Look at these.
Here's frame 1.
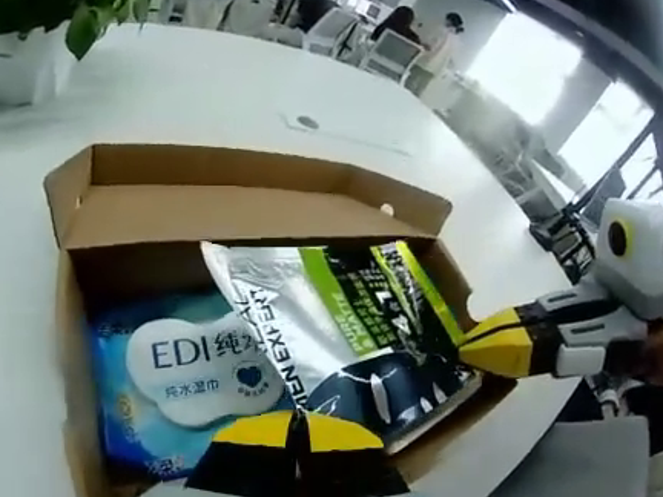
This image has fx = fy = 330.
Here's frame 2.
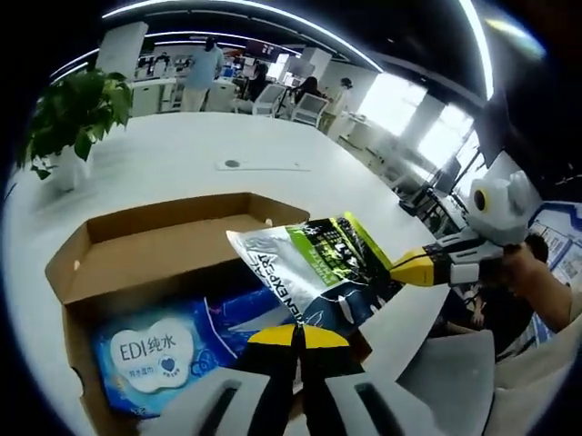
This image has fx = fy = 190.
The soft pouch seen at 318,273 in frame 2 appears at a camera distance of 156 millimeters.
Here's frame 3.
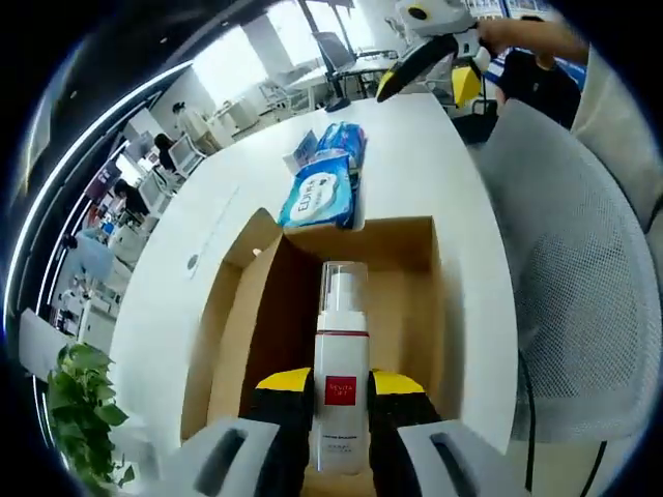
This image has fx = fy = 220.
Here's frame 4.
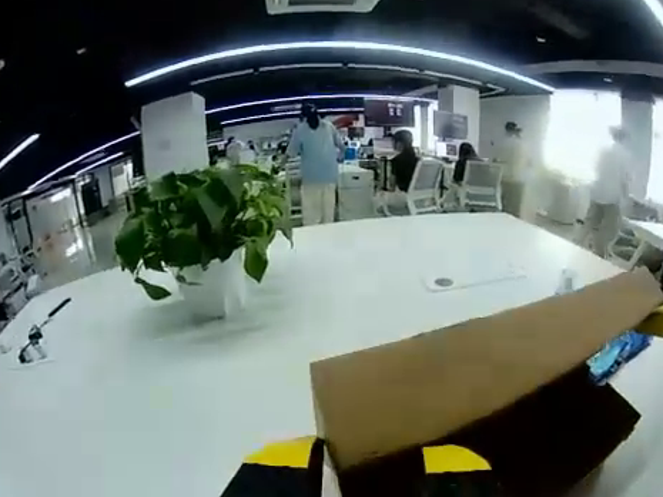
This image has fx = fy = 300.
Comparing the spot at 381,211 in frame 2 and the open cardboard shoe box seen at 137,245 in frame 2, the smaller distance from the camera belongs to the open cardboard shoe box seen at 137,245 in frame 2.
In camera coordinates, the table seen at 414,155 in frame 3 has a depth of 364 millimeters.
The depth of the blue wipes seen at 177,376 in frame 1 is 165 millimeters.
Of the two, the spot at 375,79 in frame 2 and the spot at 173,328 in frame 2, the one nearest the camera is the spot at 173,328 in frame 2.
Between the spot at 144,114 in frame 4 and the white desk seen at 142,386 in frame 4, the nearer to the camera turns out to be the white desk seen at 142,386 in frame 4.
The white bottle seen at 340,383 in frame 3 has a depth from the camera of 96 millimeters.
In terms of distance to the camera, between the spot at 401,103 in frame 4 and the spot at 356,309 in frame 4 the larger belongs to the spot at 401,103 in frame 4.
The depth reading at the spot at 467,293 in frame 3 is 218 millimeters.
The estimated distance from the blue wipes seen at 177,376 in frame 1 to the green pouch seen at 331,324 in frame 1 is 99 millimeters.
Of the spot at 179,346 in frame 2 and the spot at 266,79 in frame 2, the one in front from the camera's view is the spot at 179,346 in frame 2.
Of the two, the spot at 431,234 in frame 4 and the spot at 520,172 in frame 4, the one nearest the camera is the spot at 431,234 in frame 4.
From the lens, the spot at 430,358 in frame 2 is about 258 millimeters away.
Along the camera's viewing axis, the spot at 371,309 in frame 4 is 548 millimeters out.
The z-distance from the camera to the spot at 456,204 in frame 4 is 3090 millimeters.
